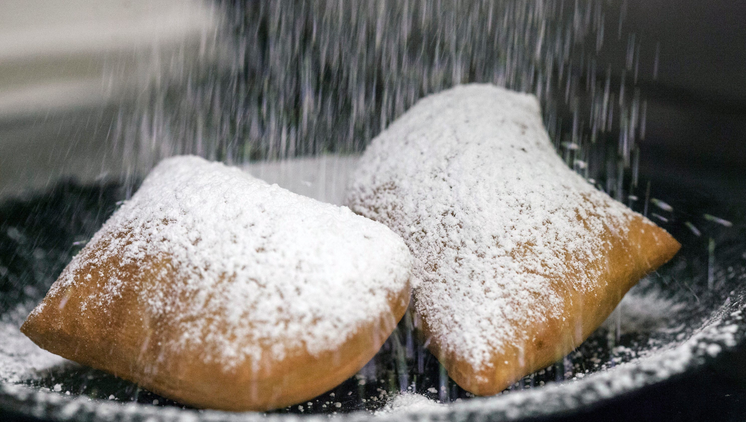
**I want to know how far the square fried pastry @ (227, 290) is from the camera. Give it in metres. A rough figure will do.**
About 0.17 m.

